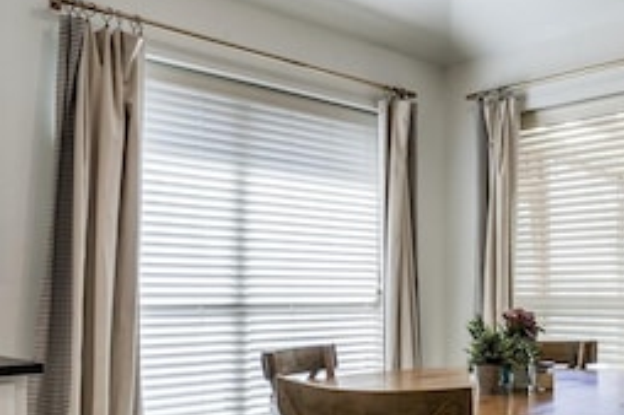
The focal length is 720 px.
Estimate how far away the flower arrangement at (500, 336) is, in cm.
258.8
